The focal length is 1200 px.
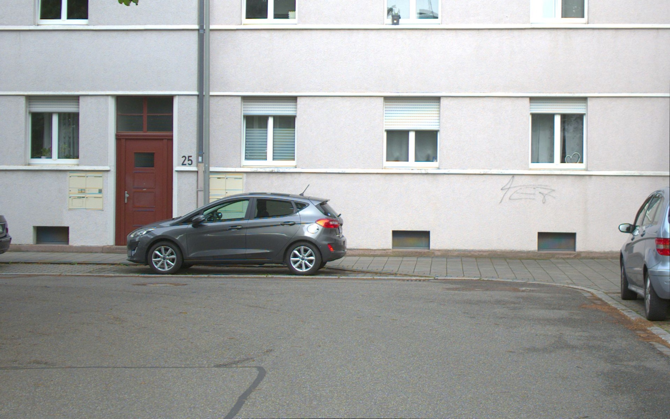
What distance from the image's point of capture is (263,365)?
1022 centimetres

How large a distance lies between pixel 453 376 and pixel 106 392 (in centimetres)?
282

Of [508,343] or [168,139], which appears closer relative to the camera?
[508,343]

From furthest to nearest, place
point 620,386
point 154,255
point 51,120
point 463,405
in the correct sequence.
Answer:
point 51,120 → point 154,255 → point 620,386 → point 463,405

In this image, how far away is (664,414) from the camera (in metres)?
8.29

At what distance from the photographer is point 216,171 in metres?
24.0

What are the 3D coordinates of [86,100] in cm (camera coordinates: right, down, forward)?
(-533, -225, 2583)

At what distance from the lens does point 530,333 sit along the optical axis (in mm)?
12765

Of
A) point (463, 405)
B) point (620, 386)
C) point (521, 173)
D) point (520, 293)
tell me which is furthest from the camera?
point (521, 173)

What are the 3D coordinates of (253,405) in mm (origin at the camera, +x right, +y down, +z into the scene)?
(-555, 1389, 8343)

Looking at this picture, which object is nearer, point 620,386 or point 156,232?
point 620,386

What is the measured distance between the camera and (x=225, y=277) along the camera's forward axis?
2059 centimetres

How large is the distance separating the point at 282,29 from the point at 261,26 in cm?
44

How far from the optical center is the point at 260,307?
14.9 m

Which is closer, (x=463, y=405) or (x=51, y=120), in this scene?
(x=463, y=405)

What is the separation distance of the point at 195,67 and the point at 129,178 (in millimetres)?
2784

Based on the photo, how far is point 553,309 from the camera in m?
15.3

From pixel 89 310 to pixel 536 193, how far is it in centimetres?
1259

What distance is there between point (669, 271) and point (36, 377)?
751 centimetres

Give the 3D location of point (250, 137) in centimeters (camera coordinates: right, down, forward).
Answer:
(-175, -143, 2546)

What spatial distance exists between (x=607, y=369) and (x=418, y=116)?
15.3 meters

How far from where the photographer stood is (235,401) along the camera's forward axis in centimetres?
849

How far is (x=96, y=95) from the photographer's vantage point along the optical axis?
84.1ft
